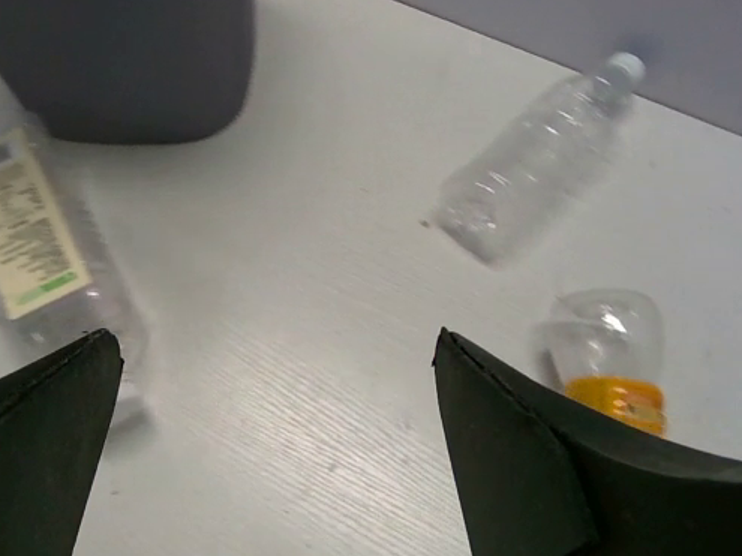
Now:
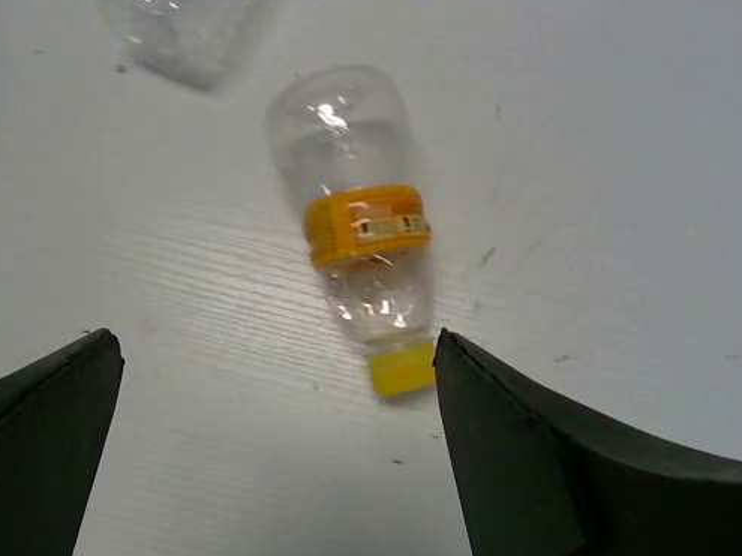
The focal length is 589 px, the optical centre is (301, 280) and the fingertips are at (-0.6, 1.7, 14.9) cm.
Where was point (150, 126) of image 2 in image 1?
[441, 274]
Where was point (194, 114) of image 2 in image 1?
[477, 278]
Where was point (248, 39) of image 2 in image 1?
[528, 239]
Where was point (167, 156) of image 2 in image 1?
[450, 301]
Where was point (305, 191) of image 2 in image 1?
[573, 365]
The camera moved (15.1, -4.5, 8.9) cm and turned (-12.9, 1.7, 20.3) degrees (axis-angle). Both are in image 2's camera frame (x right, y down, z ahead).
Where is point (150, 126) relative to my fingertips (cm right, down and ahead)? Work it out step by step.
In image 1: (441, 274)
Lens distortion: small
Corrected for the turn = (441, 274) rotated by (12.9, -1.7, -20.3) degrees = (393, 95)
Disparity in x = 393 - 150 = 243 px
Pixels from centre = 393 - 301 = 92 px
Depth = (focal length · move right - pixels from centre · move ahead) / disparity = (589 · 15.1 - 92 · 8.9) / 243 = (8893.9 - 818.8) / 243 = 8075.1 / 243 = 33.2 cm
Right of the camera = (x - centre x) · depth / focal length = (150 - 301) · 33.2 / 589 = -8.5 cm
Down from the camera = (y - centre y) · depth / focal length = (126 - 280) · 33.2 / 589 = -8.7 cm
From the fingertips = (right, down, depth) - fingertips = (-8.5, -8.7, 33.2) - (-0.6, 1.7, 14.9) = (-7.9, -10.4, 18.3) cm
Is that point where the fingertips would close? no
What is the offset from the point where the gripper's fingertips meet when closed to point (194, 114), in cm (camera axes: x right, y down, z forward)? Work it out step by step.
In image 1: (477, 278)
Lens distortion: small
Corrected for the turn = (477, 278) rotated by (12.9, -1.7, -20.3) degrees = (429, 86)
Disparity in x = 429 - 194 = 235 px
Pixels from centre = 429 - 301 = 128 px
Depth = (focal length · move right - pixels from centre · move ahead) / disparity = (589 · 15.1 - 128 · 8.9) / 235 = (8893.9 - 1139.2) / 235 = 7754.7 / 235 = 33.0 cm
Right of the camera = (x - centre x) · depth / focal length = (194 - 301) · 33.0 / 589 = -6.0 cm
Down from the camera = (y - centre y) · depth / focal length = (114 - 280) · 33.0 / 589 = -9.3 cm
From the fingertips = (right, down, depth) - fingertips = (-6.0, -9.3, 33.0) - (-0.6, 1.7, 14.9) = (-5.4, -11.0, 18.1) cm
Is that point where the fingertips would close? no
